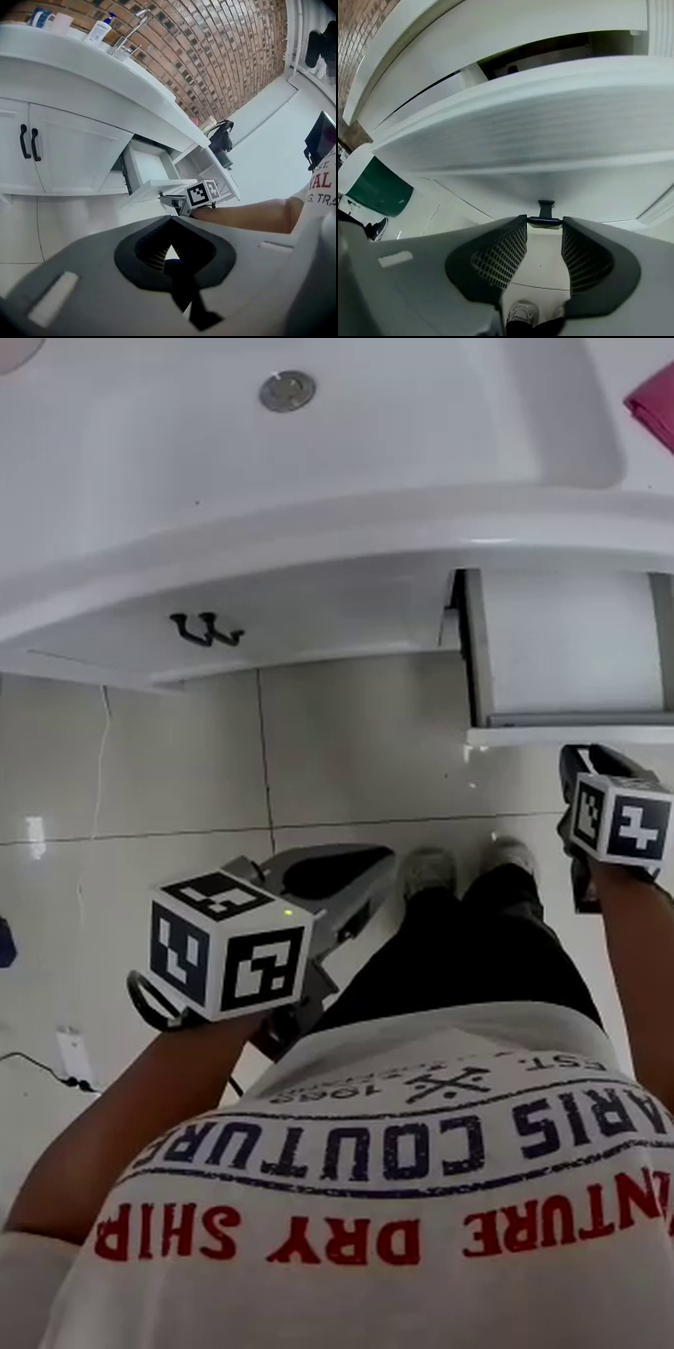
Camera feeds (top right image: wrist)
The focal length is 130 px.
Give me the depth of the small black handle at (x=546, y=215). Measure in mm. Just the number.
106
Find the distance between the point at (x=479, y=35) and the camera. Measure in mm. Just the number.
146
how much farther is the point at (x=512, y=233) compared to the point at (x=590, y=242)
Measure in mm. Just the number.
28
